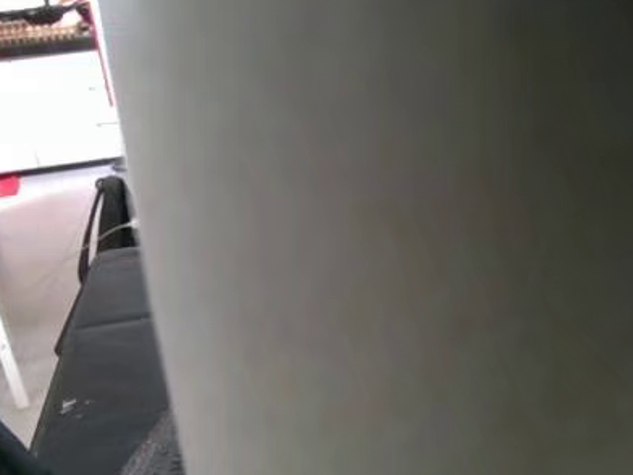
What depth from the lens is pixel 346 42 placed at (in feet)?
0.146

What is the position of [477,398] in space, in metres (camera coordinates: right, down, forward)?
(0.012, 0.012, 0.050)

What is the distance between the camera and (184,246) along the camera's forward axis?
5.5 centimetres

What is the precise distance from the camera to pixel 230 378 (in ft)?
0.184

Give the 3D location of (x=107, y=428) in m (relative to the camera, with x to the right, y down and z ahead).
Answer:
(-0.104, 0.096, 0.330)

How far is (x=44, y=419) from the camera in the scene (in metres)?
0.360

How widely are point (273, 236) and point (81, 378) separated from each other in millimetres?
367

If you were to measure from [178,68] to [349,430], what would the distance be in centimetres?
3.1

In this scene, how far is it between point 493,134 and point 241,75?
1.8cm

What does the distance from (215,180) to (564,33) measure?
27 mm

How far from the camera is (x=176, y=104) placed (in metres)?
0.050

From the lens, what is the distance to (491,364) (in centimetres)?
4.9

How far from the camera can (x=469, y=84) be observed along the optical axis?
4.3 centimetres

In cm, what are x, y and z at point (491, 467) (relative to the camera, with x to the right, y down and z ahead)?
(1.4, 1.9, 5.2)

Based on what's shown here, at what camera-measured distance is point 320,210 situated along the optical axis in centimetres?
4.8

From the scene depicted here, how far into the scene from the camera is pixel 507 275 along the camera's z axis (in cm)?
4.6
